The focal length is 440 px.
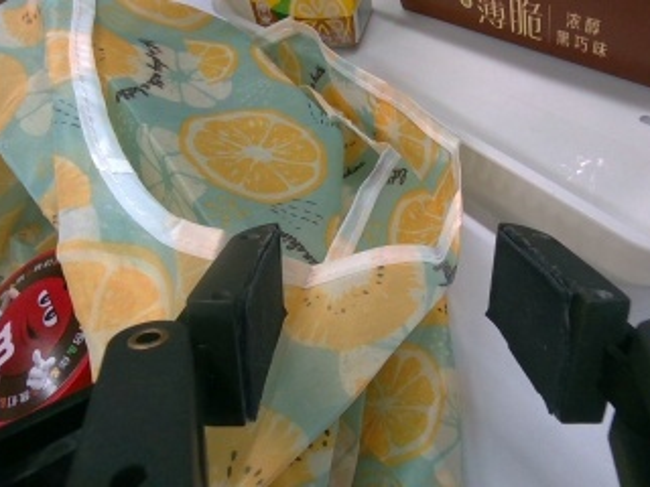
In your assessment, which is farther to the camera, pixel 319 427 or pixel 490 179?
pixel 490 179

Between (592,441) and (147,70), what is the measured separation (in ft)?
0.677

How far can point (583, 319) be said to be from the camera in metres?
0.068

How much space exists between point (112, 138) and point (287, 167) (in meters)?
0.056

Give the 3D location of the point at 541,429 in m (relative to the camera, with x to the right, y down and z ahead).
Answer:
(0.073, 0.063, 0.143)

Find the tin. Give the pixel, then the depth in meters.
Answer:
(11, 352), 0.158 meters

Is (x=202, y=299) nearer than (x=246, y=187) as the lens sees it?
Yes

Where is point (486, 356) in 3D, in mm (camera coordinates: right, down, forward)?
(61, 42, 161)

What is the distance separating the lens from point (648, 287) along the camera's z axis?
0.492 ft

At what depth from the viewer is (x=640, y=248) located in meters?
0.125

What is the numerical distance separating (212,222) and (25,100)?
4.29 inches

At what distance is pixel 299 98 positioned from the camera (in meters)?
0.186

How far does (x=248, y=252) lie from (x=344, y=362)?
42 mm

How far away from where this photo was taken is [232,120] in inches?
6.73

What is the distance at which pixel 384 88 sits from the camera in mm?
177

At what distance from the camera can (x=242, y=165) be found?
6.11 inches

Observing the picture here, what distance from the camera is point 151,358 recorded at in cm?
6.4
